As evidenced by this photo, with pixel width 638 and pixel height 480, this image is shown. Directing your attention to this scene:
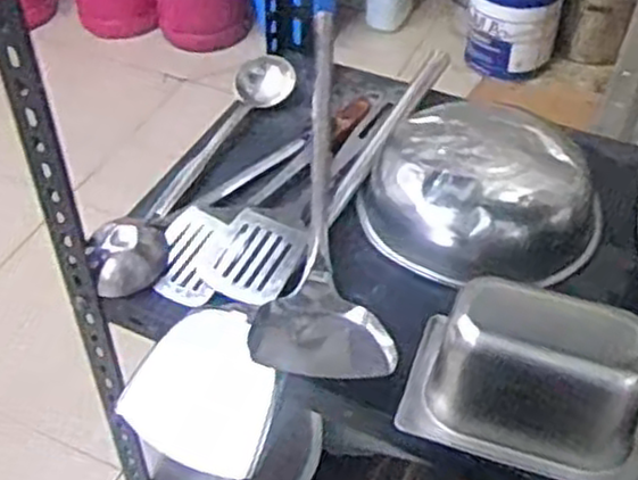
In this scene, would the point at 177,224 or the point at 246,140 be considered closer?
the point at 177,224

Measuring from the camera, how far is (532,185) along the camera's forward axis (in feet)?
2.333

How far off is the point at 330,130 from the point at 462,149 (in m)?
0.148

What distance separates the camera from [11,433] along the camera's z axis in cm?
190.9

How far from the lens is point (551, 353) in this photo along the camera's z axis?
55.8 cm

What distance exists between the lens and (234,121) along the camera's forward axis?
87.4cm

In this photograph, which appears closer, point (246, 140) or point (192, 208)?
point (192, 208)

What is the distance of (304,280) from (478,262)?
0.516 feet

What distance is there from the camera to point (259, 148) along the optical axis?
0.855m

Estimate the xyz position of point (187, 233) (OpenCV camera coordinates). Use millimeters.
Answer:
(-118, -6, 741)

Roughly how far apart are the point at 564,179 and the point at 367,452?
518mm

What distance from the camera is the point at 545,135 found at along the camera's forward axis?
75.8cm

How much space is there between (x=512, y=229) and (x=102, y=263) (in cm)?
35.4

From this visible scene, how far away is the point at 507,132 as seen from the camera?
29.75 inches

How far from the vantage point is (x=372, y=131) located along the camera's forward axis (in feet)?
2.769

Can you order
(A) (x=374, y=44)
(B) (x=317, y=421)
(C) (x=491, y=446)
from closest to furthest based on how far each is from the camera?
(C) (x=491, y=446) → (B) (x=317, y=421) → (A) (x=374, y=44)

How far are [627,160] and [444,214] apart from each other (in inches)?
8.90

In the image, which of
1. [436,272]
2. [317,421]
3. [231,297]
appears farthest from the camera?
[317,421]

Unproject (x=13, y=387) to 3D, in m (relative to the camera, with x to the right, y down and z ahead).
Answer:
(-0.728, 0.350, 1.987)

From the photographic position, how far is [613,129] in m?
1.298

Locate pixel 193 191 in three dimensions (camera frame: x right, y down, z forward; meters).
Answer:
(-0.121, -0.047, 0.801)

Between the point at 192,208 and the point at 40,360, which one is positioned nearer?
the point at 192,208

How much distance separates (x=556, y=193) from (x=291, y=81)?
0.333 m
